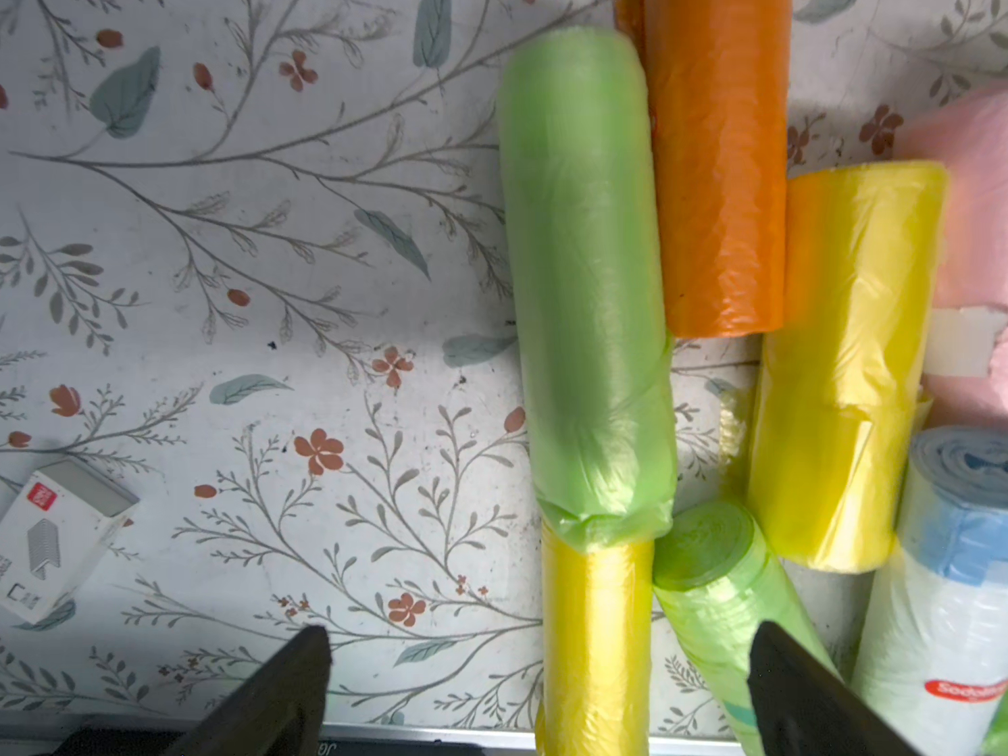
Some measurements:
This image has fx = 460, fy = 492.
Suppose the camera faces due south. Is the light green roll at x=569, y=105 on the west or east side of the yellow roll at x=836, y=409?
Answer:
East.
Sorting detections by x ascending, would the storage box at x=47, y=544 come after or before an object sitting exactly at the image centre?
Answer:
Before.
If the light green roll at x=569, y=105 and the yellow roll at x=836, y=409 exchange spots in this image, where does the light green roll at x=569, y=105 sit relative to the yellow roll at x=836, y=409, right or left?
Answer:
Right.
